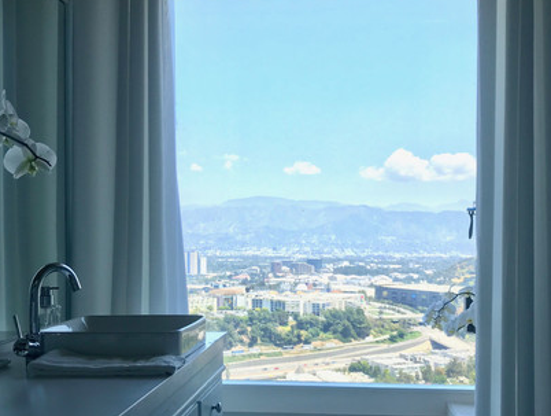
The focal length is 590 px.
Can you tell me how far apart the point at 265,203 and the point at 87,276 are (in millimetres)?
836

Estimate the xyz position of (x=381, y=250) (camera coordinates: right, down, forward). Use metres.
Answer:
(0.46, 0.19, 2.58)

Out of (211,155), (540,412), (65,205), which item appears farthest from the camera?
(211,155)

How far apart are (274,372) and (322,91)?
1.24 meters

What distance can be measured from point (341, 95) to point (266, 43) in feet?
1.33

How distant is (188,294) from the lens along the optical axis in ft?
8.24

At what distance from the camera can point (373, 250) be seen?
2.59 m

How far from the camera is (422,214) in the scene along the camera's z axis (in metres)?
2.55

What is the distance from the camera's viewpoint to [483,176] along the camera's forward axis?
2.04 metres

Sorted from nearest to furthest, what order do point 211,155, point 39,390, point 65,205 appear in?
point 39,390, point 65,205, point 211,155

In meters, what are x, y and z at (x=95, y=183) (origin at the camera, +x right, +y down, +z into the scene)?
(-0.68, -0.09, 2.26)

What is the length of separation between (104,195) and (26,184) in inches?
14.5

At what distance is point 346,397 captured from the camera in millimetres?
2473

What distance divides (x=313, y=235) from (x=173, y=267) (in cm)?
66

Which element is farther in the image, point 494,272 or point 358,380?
point 358,380

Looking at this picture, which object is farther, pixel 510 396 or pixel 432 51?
pixel 432 51

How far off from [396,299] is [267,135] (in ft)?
2.99

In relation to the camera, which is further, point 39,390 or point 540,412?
point 540,412

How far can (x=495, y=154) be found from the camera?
2.03 meters

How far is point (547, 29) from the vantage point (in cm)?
198

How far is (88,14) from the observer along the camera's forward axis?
7.57 ft

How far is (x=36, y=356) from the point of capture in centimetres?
150

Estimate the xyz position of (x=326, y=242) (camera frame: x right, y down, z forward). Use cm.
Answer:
(23, 15, 261)
